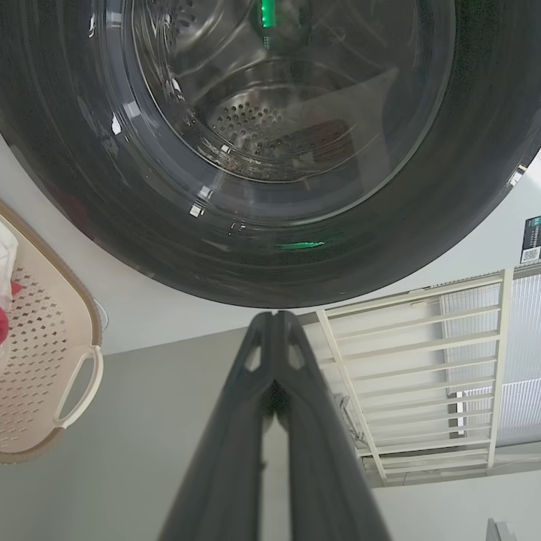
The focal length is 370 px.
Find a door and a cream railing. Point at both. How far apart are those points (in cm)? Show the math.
Door: at (41, 150), depth ~ 34.8 cm
Cream railing: at (417, 368), depth ~ 213.8 cm
Difference in the image plane ~ 120.5 cm
Depth difference = 213.8 - 34.8 = 179.0 cm
Total distance = sqrt(difference in the image plane**2 + depth difference**2) = sqrt(120.5**2 + 179.0**2) = 215.8 cm
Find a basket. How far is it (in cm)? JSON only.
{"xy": [48, 338], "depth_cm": 52.1}
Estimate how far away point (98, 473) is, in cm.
63.9
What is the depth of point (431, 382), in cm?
224.6
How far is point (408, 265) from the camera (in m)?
0.397
